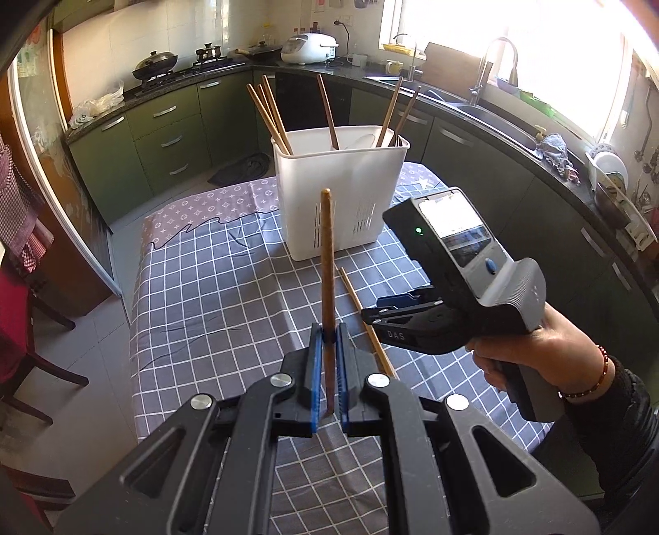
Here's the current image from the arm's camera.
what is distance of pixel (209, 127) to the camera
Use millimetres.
1361 millimetres
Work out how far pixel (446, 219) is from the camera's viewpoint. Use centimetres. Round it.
16 centimetres
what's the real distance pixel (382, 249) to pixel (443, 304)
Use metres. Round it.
0.20 metres
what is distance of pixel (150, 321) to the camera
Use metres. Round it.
0.26 metres
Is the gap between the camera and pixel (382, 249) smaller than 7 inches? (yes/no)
no
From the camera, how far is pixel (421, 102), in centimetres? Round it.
71 centimetres
